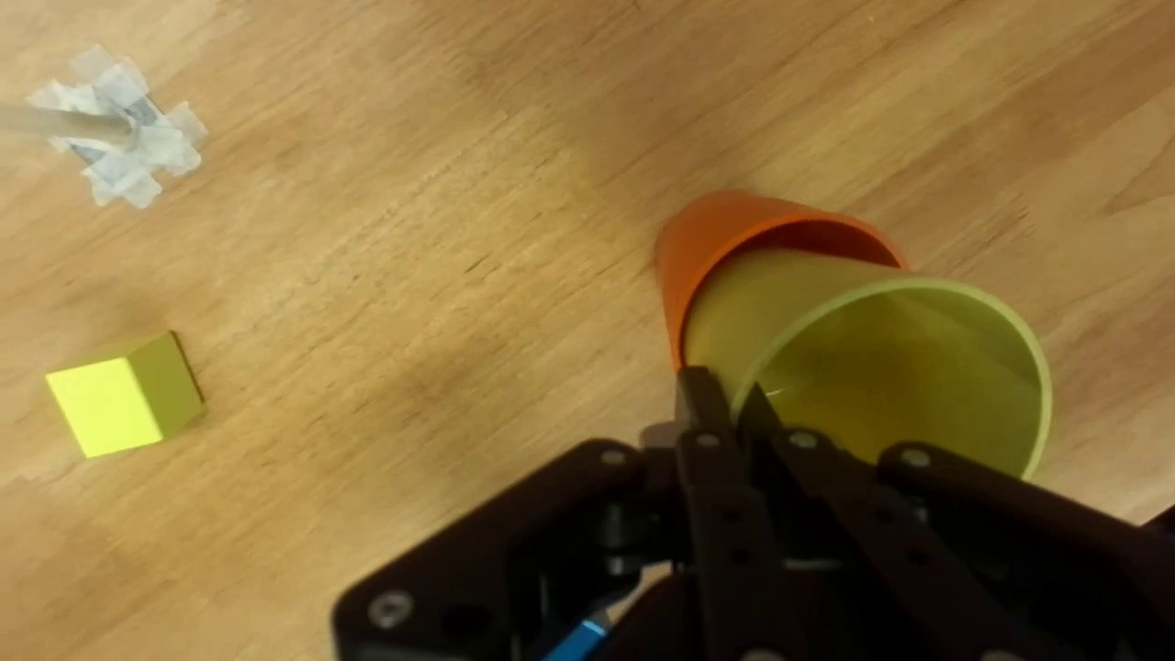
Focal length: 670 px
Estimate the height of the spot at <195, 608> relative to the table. 0.0 cm
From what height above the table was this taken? 27.3 cm
